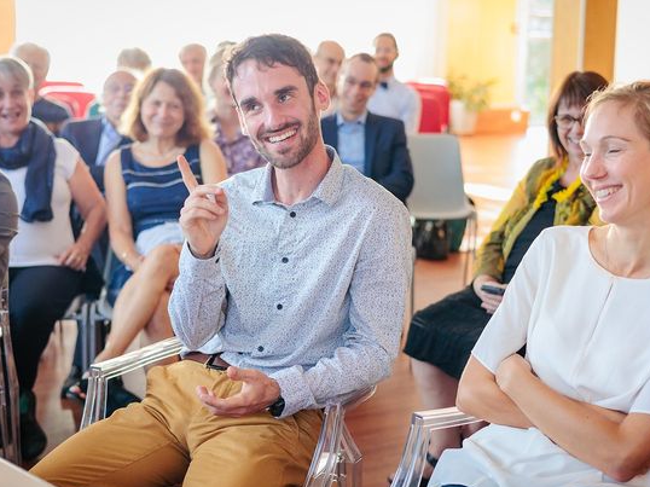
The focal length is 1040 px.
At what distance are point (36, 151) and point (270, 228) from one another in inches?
75.4

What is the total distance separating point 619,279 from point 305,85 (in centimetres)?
77

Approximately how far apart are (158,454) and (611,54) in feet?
16.5

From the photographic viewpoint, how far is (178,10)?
1133cm

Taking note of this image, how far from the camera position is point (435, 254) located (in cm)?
664

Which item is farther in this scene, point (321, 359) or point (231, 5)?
point (231, 5)

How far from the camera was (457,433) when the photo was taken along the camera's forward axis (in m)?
2.93

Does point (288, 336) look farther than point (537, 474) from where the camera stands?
Yes

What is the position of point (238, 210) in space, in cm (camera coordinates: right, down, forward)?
(-19, -7, 228)

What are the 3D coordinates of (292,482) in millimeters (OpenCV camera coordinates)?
(-62, 463, 2010)

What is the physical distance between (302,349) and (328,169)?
0.39 metres

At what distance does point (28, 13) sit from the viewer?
32.2ft

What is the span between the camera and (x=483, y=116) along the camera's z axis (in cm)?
1563

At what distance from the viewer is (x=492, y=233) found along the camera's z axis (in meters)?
3.45

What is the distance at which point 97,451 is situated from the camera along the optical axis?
2.05 metres

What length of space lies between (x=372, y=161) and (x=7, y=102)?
69.6 inches

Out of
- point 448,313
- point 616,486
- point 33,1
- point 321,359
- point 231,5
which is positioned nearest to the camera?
point 616,486

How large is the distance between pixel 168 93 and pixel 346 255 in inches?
79.6

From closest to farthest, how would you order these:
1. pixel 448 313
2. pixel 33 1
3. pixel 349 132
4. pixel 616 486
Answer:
pixel 616 486 → pixel 448 313 → pixel 349 132 → pixel 33 1

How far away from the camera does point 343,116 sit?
5.10 m

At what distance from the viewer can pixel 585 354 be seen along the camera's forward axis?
1.86m

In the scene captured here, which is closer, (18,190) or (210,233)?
(210,233)

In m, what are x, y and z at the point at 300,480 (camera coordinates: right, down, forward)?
(-0.05, 0.46, 2.04)
